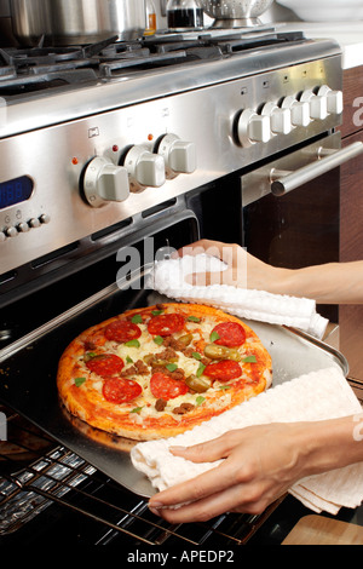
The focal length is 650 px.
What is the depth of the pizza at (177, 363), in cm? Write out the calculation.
Edge pixels: (67, 412), (249, 328)
Real size: about 29.9 cm
Apparent size = sqrt((249 - 67)^2 + (412 - 328)^2) = 200 px
Distance = focal length * real size / apparent size = 650 * 29.9 / 200 = 97.2 cm
